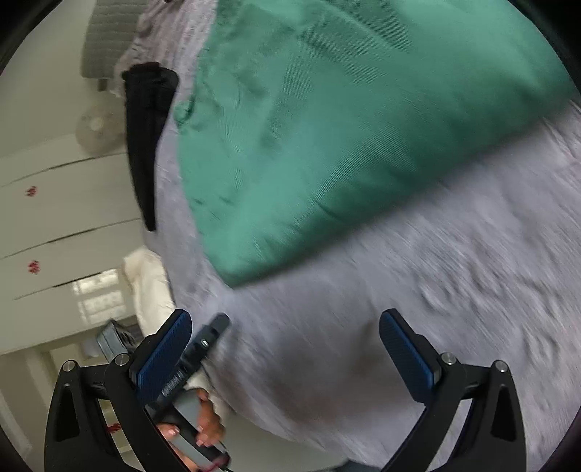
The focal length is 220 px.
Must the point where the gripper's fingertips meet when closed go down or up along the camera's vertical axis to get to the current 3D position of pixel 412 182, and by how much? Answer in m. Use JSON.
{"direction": "up", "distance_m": 0.069}

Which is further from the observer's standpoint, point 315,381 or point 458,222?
point 315,381

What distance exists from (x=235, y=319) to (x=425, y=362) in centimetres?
23.5

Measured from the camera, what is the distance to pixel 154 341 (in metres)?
0.077

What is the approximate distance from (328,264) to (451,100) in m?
0.126

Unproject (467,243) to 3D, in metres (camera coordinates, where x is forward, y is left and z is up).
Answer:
(0.081, -0.086, 0.002)

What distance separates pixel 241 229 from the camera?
0.189m

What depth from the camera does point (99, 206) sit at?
1.337 m

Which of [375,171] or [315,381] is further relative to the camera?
[315,381]

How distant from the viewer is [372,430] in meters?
0.134

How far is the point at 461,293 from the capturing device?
8.5cm

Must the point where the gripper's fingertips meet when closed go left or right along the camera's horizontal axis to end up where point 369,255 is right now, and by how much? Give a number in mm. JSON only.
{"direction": "right", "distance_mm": 48}

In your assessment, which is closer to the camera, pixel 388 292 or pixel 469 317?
pixel 469 317

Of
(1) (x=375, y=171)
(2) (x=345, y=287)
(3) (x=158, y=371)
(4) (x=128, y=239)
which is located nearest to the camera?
(3) (x=158, y=371)

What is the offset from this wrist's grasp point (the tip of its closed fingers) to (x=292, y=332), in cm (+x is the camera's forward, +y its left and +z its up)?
(6.2, -0.4, -4.0)

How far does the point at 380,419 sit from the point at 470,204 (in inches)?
6.58

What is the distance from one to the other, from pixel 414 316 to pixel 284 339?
0.427 feet

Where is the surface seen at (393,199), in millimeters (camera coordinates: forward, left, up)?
(106, -56, 26)

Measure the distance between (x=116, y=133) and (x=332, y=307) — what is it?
7.207 ft

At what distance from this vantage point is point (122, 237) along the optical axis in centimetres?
144.9

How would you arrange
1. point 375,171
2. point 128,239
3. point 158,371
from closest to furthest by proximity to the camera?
point 158,371 < point 375,171 < point 128,239

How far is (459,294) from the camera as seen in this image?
0.086 metres

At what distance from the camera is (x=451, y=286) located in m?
0.089

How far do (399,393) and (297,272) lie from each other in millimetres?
123

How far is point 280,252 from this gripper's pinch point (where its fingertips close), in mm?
53

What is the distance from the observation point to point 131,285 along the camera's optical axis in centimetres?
66.2

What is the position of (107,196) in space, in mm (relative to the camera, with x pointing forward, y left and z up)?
(1398, 1526, 441)
